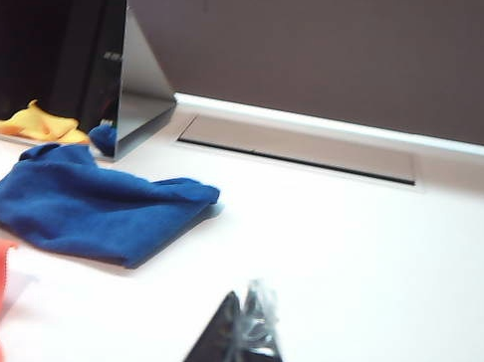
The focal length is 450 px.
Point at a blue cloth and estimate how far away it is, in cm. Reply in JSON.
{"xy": [67, 205], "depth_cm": 51.9}
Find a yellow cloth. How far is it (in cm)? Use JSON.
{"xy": [32, 122], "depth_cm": 66.1}
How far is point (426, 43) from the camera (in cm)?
70.4
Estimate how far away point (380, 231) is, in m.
0.572
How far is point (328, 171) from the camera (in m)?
0.684
